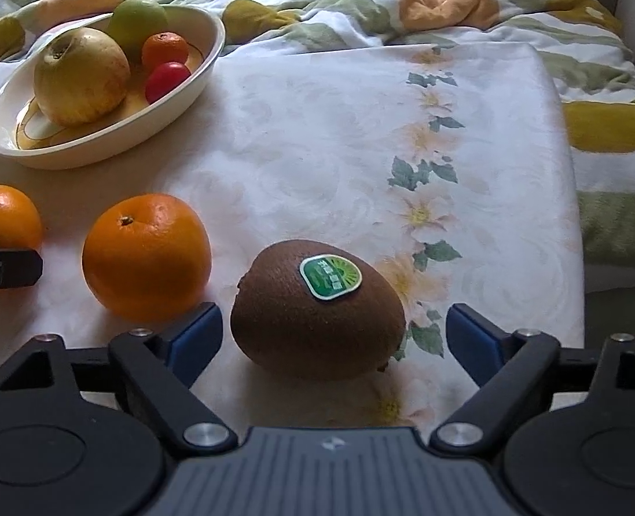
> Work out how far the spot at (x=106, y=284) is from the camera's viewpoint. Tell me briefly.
0.159 m.
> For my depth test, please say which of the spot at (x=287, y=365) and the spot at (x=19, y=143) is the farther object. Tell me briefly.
The spot at (x=19, y=143), it's more distant.
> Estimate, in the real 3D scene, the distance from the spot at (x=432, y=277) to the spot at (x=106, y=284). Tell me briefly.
approx 0.138 m
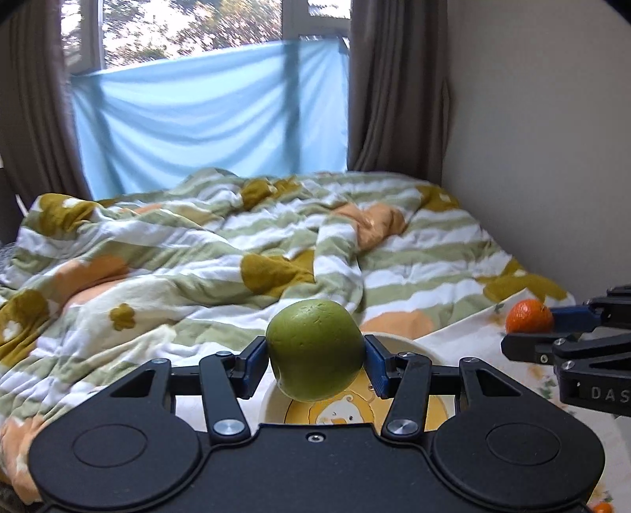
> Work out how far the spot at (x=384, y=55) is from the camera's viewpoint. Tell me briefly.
0.913 m.
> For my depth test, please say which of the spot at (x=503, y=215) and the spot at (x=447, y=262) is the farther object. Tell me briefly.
The spot at (x=503, y=215), it's more distant.
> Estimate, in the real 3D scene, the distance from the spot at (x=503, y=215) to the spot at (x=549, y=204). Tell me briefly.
approx 0.223 m
